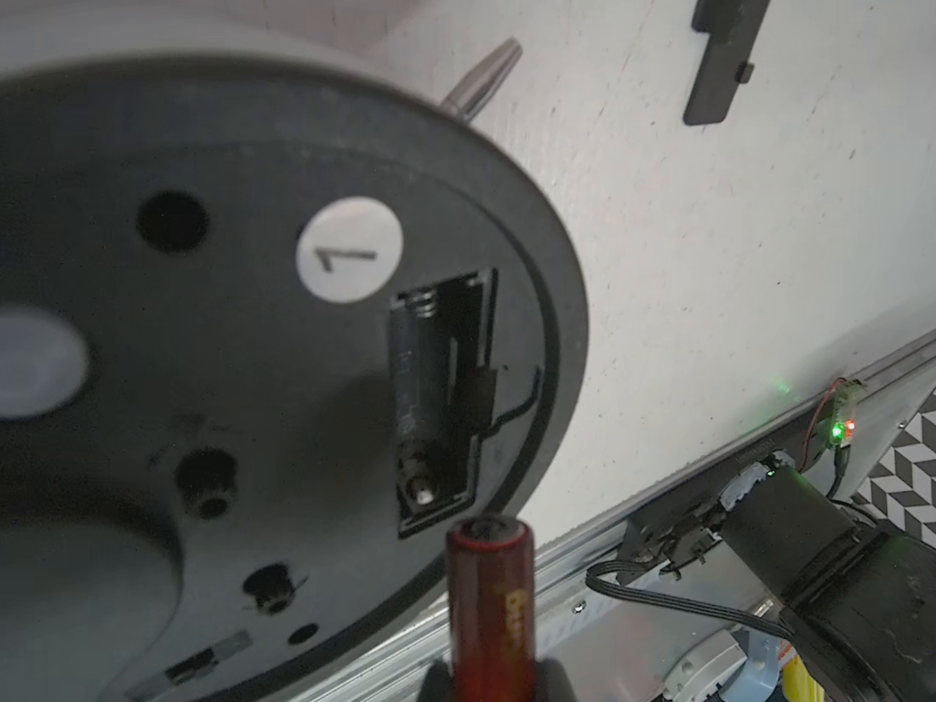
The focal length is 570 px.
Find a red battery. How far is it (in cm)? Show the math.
Location: (486, 630)
Edges: (453, 672), (535, 670)
Apparent size = sqrt((535 - 453)**2 + (672 - 670)**2) = 82 px
Real size ~ 1.2 cm
Distance = focal length * real size / apparent size = 570 * 1.2 / 82 = 8.3 cm
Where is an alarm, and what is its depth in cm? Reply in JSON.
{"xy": [41, 379], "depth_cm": 5.6}
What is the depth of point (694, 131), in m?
0.176
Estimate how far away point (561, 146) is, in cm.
15.1
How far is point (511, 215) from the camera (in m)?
0.077
